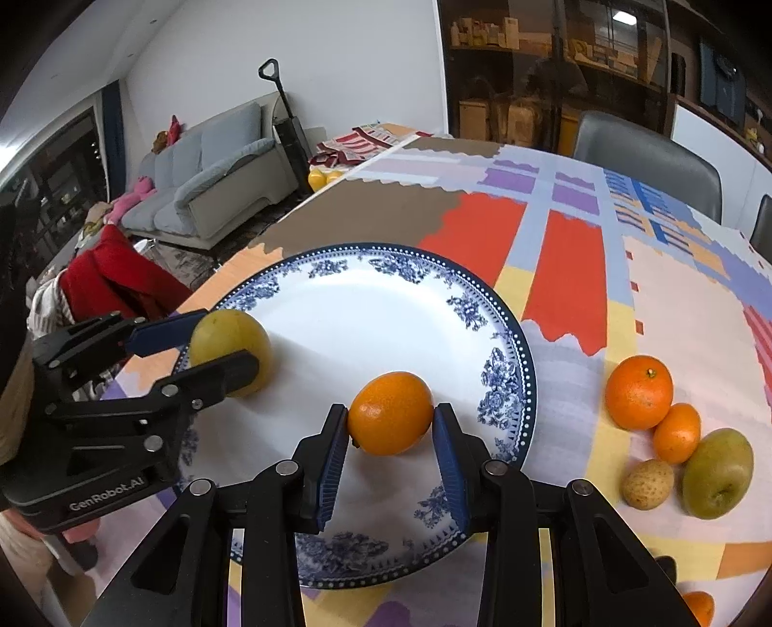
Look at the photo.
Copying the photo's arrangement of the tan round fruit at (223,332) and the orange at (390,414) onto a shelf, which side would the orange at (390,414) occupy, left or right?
right
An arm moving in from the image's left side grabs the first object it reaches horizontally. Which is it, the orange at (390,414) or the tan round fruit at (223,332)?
the tan round fruit
